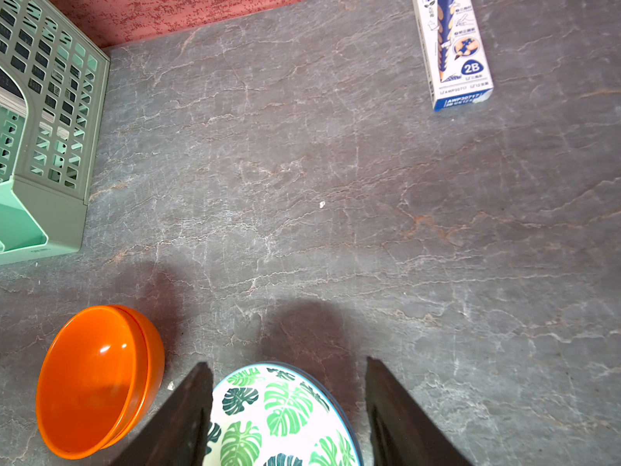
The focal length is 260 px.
[request] Please report the distance between the lens and the spot at column 243, row 183.
[reply] About 12.1 inches
[request] Which of these two is further from the camera: the spot at column 389, row 172, the leaf-print bowl at column 279, row 415?
[reply] The spot at column 389, row 172
[request] How far does the camera sit from the spot at column 287, row 412?
[reply] About 8.6 inches
[request] depth of the spot at column 544, row 120
[reply] About 10.2 inches
[request] The spot at column 456, row 28 and the spot at column 241, row 411: which of them is farther from the lens?
[reply] The spot at column 456, row 28
[request] Tell me how far into the scene the spot at column 201, row 218 sits, measured from the camera.
[reply] About 12.1 inches
[request] dist the leaf-print bowl at column 279, row 415 to the spot at column 241, row 411?
[reply] About 1.3 inches
[request] Could you work out the distance between the spot at column 243, row 183 and the spot at column 544, row 120?
[reply] About 11.8 inches
